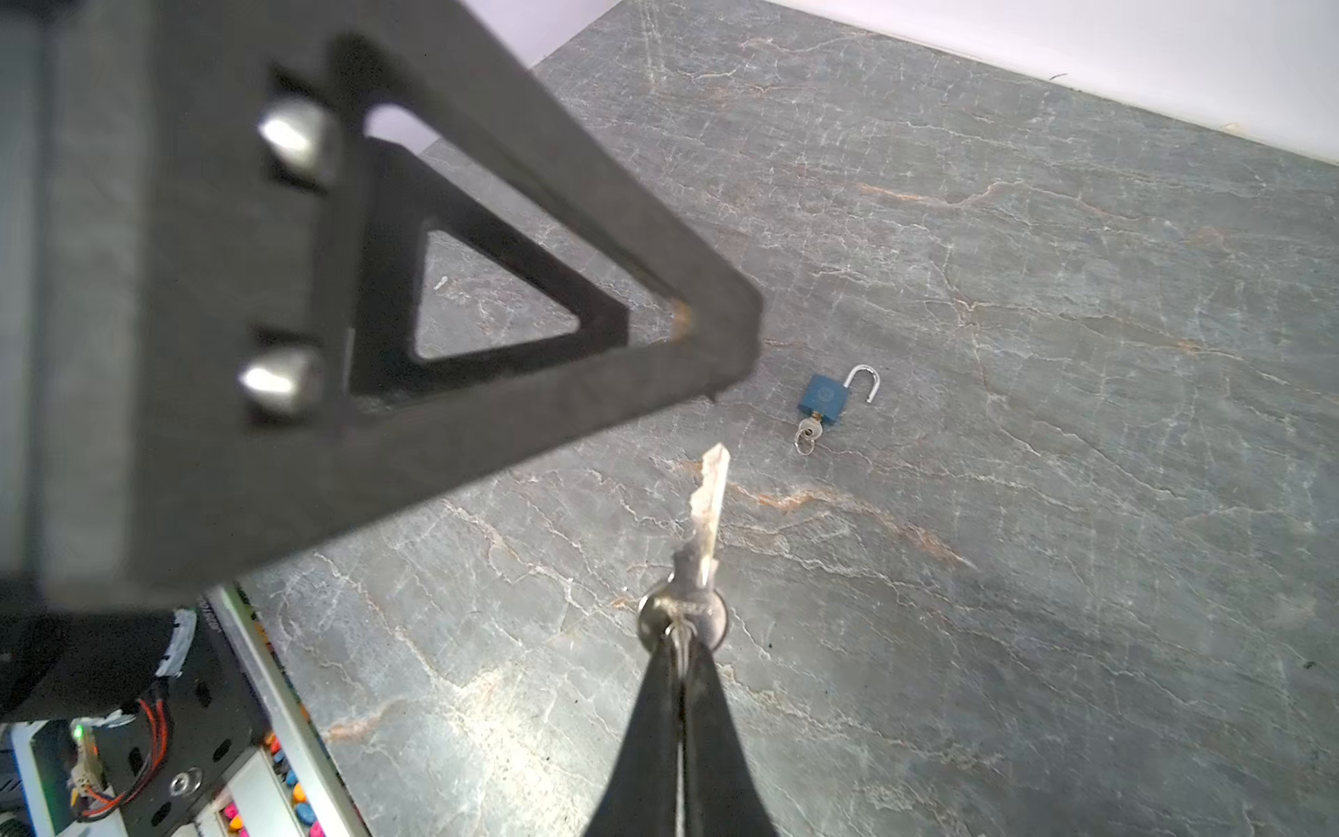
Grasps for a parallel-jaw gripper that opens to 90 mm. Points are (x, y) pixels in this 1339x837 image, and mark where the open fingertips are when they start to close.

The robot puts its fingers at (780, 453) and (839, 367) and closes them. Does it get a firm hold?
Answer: Yes

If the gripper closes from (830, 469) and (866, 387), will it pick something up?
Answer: No

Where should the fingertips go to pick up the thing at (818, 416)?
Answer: [[786, 386], [858, 429]]

